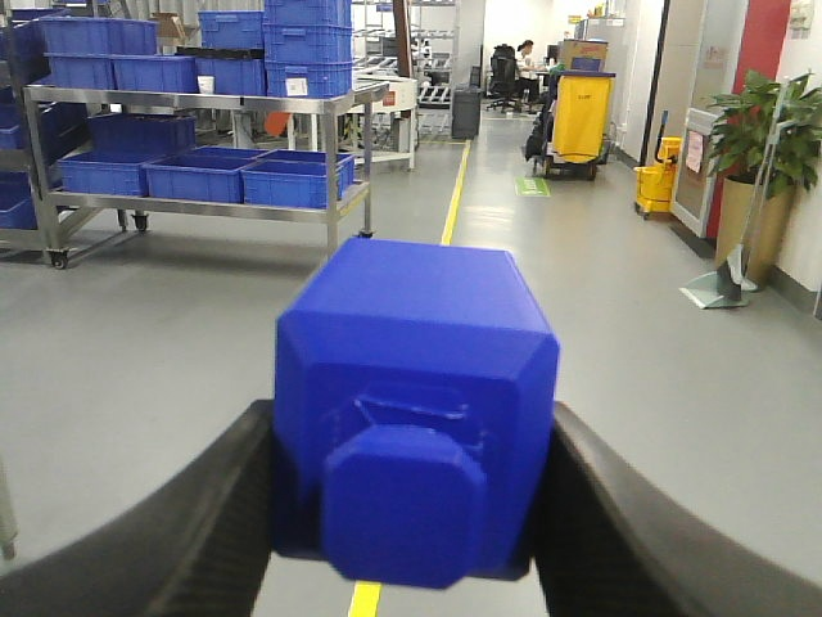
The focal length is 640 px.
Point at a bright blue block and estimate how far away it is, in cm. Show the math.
Location: (418, 386)
Edges: (273, 402), (552, 427)
Size in pixels = sqrt((552 - 273)^2 + (427 - 402)^2) = 280 px
Real size: about 4.7 cm
Distance = focal length * real size / size in pixels = 640 * 4.7 / 280 = 10.7 cm
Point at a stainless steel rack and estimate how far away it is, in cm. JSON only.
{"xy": [193, 93], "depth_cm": 294.4}
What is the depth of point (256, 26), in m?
2.903
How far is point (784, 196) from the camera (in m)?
3.035
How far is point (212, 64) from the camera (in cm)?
290.7
